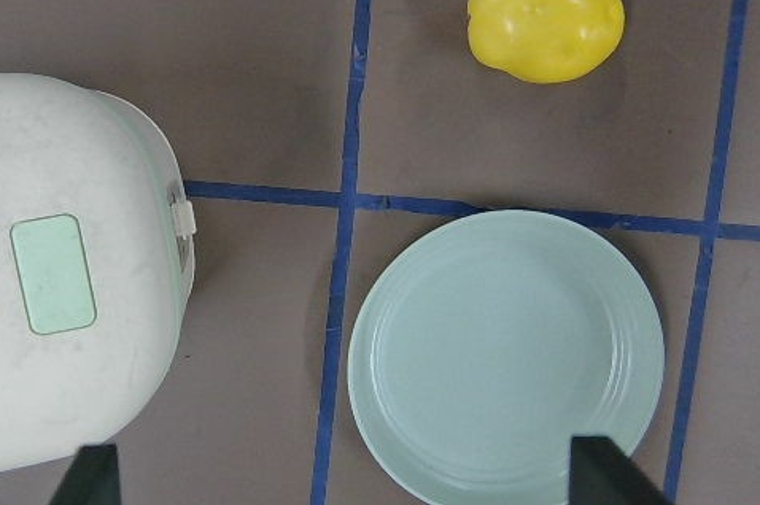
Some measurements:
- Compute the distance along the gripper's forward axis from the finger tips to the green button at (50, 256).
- Roughly 126 millimetres.
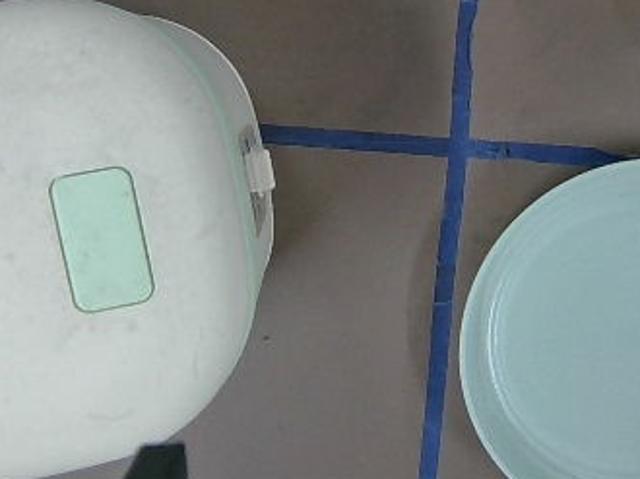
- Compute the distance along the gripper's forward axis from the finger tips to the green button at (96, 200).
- Roughly 130 millimetres.
